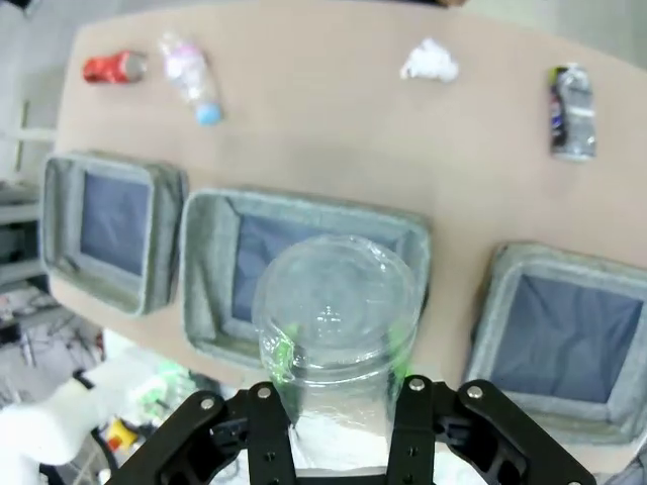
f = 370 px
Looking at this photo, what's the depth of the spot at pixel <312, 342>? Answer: about 10.2cm
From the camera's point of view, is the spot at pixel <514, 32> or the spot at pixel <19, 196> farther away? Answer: the spot at pixel <19, 196>
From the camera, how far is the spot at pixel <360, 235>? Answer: about 45.0cm
